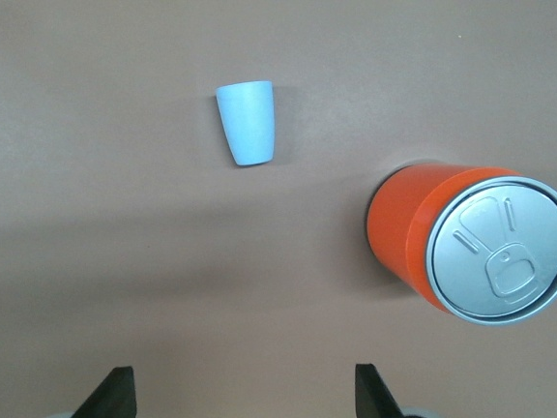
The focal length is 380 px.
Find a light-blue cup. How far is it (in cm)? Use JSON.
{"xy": [245, 102], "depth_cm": 48.5}
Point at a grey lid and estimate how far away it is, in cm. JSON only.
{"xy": [501, 247], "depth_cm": 39.5}
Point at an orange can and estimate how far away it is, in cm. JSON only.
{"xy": [479, 239], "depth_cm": 39.4}
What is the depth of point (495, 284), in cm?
40.5
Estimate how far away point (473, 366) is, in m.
0.646
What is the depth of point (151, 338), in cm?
62.9
